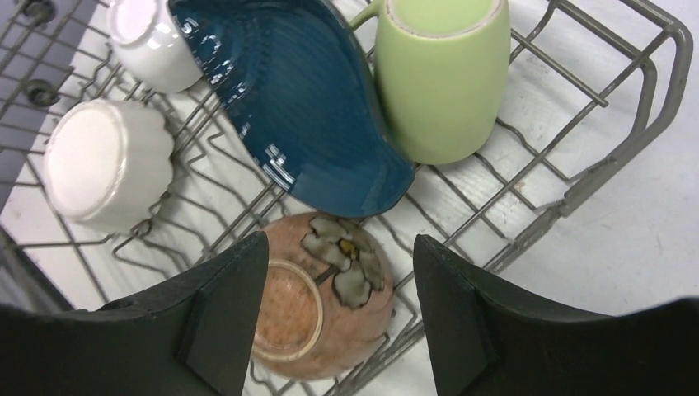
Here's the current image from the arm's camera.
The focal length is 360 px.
Input: The point at x=187, y=373 or the point at x=438, y=343, which one's closer?
1. the point at x=187, y=373
2. the point at x=438, y=343
Output: 1.
Input: From where this photo was taken, how far away is the point at x=522, y=45?
1. 16.4 centimeters
2. 38.9 centimeters
3. 10.7 centimeters
4. 25.3 centimeters
Output: 4.
Input: For this image, determine the depth of the point at x=339, y=198.
1. 25.7 centimeters
2. 13.7 centimeters
Output: 1.
Input: Can you tell how far the point at x=402, y=299 is from the camera?
1. 90.2 centimeters
2. 27.7 centimeters
3. 60.9 centimeters
4. 41.1 centimeters
Output: 2.
Input: Find the depth of the point at x=289, y=134.
1. 41.9 centimeters
2. 26.8 centimeters
3. 65.4 centimeters
Output: 2.
Input: Estimate the camera's range to the point at x=390, y=294.
1. 26.2 centimeters
2. 12.9 centimeters
Output: 1.
Input: Give me the direct distance from the point at x=390, y=294 to the point at x=402, y=299. In cm, please.
Output: 2.1 centimeters
